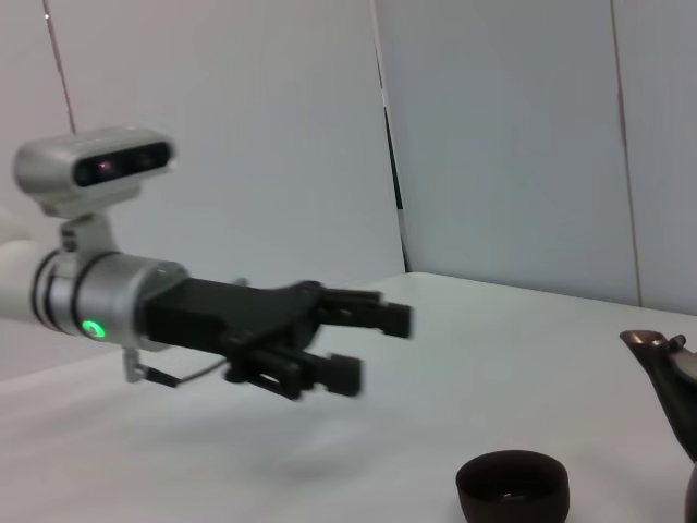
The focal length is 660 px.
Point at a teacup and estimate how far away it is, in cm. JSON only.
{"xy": [512, 487], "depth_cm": 33.3}
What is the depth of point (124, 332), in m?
0.393
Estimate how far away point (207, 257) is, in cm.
87.6
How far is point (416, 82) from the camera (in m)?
0.895
